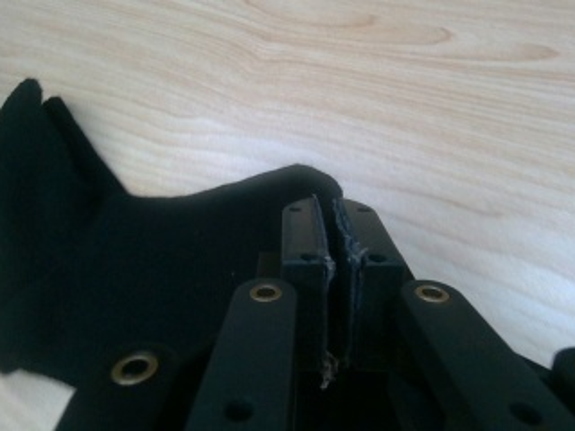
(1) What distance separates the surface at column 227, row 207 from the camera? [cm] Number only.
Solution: 18.2
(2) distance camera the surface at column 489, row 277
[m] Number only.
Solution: 0.153
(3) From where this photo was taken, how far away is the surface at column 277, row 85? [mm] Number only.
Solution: 214
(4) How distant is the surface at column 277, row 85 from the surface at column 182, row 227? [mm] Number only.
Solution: 94
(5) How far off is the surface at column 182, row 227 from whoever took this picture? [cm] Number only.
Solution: 18.2
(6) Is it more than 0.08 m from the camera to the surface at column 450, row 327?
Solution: no
